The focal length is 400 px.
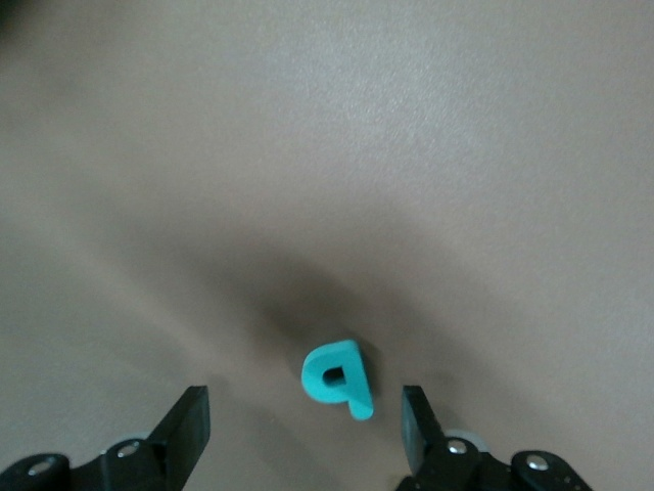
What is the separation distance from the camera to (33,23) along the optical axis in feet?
0.477

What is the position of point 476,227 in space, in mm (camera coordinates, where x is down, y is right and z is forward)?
(-8, 56, 150)

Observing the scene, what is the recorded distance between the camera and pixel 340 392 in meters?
0.155

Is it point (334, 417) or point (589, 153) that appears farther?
point (334, 417)

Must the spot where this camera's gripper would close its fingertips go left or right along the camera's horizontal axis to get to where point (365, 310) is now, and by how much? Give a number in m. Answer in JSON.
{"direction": "right", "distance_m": 0.024}

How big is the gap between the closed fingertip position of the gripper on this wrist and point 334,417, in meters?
0.015

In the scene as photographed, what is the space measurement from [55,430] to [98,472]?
93 mm

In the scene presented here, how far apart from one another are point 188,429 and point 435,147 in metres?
0.131

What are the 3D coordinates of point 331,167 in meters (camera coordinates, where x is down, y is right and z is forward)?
(-0.031, 0.001, 0.149)

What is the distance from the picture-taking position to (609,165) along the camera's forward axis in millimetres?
144

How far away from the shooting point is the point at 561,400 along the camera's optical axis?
6.31 inches

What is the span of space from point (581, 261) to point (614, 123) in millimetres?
51

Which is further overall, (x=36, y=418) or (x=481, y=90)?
(x=36, y=418)

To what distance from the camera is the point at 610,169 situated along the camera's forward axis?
0.144 m

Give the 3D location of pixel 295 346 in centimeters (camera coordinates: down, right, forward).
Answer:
(3.9, -1.4, 16.2)

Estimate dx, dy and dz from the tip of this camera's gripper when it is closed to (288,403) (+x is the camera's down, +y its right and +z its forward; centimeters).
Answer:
(0.2, -0.7, 0.2)

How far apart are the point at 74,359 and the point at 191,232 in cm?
7.8

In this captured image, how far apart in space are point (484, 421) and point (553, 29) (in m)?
0.152

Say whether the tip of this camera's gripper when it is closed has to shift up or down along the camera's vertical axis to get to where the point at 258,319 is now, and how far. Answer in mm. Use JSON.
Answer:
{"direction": "up", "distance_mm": 34}

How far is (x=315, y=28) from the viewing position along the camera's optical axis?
0.141 metres

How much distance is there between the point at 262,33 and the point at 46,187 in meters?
0.104

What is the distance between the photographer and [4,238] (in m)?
0.160

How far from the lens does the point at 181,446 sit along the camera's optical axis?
126 millimetres

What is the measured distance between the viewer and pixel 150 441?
0.377 feet
